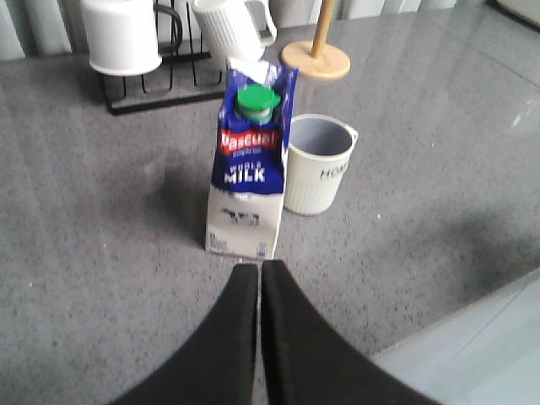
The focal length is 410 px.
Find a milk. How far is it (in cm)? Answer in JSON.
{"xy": [248, 159], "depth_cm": 34.5}
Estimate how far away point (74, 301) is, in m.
0.387
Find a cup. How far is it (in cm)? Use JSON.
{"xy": [317, 163], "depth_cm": 43.7}
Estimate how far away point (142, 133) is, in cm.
57.4
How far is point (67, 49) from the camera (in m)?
0.716
